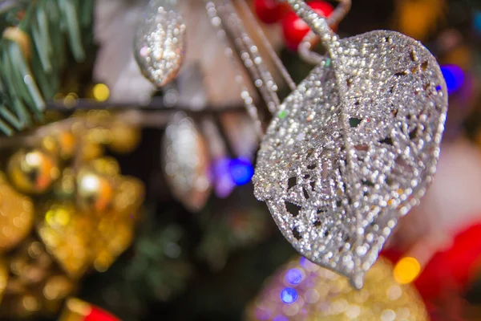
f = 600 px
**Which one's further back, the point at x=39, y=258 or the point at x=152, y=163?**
point at x=152, y=163

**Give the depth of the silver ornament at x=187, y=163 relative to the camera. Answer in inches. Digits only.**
7.3

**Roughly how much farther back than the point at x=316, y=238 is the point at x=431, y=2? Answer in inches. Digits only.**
3.9

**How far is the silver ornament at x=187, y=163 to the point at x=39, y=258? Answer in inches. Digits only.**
2.1

